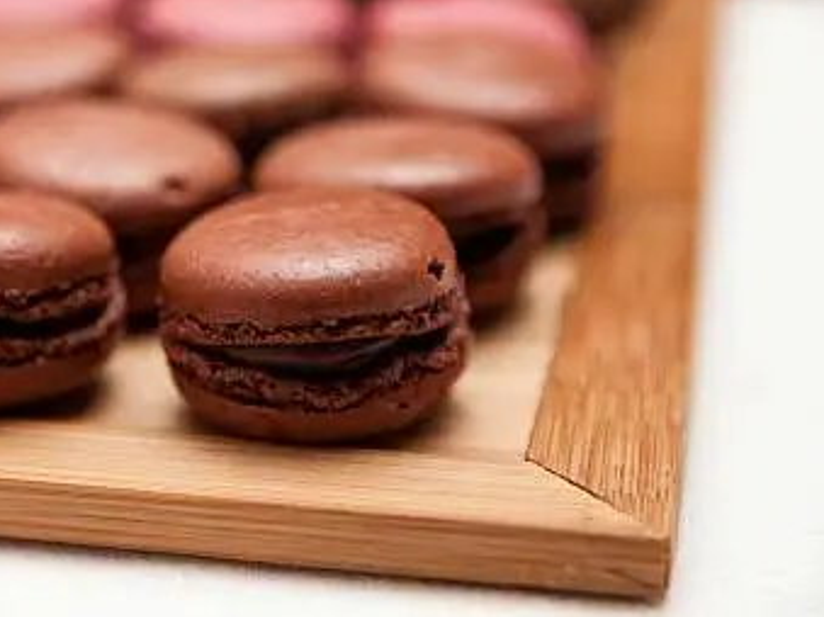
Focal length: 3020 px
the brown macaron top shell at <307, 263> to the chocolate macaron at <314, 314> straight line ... 0.9 cm.
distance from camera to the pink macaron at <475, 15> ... 59.1 cm.
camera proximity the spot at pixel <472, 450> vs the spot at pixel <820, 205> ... The spot at pixel <472, 450>.
